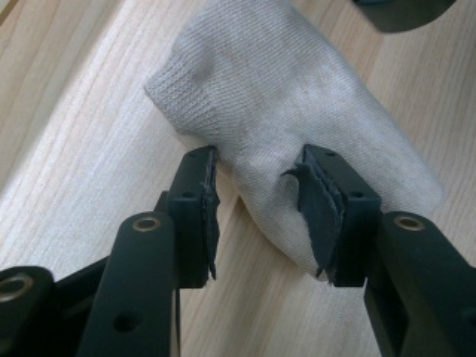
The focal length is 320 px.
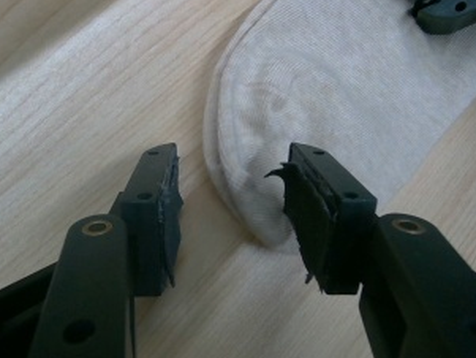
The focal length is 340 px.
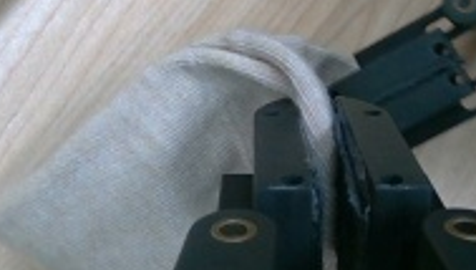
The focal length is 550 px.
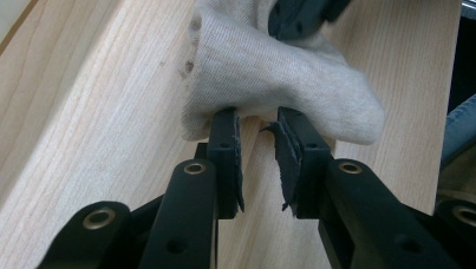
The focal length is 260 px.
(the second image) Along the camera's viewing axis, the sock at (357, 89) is 0.13 metres out.
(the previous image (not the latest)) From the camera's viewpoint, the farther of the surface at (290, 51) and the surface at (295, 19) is the surface at (295, 19).
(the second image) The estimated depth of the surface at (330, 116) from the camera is 0.12 metres.
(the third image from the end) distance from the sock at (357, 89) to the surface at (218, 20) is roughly 0.06 metres
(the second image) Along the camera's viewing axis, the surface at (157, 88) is 0.11 metres out.
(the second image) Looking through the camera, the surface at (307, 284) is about 0.12 metres away.
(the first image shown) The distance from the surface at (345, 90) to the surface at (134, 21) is 0.10 metres.
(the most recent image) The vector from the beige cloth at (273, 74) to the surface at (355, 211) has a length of 0.05 metres.
